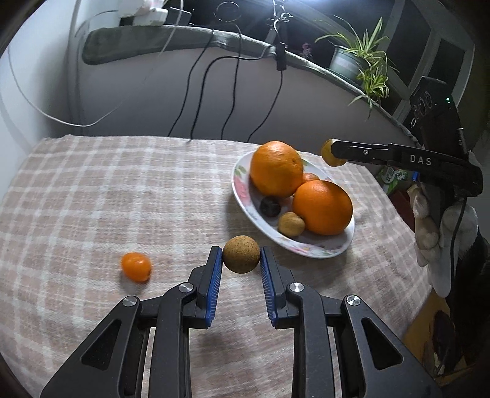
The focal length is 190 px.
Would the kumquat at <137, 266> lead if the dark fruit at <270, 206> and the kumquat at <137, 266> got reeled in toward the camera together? yes
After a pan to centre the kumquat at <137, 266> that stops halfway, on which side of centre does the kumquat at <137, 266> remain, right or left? left
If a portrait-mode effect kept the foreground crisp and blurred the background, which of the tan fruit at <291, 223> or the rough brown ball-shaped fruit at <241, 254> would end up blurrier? the tan fruit
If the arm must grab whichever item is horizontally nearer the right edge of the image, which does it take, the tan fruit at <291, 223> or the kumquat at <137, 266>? the tan fruit
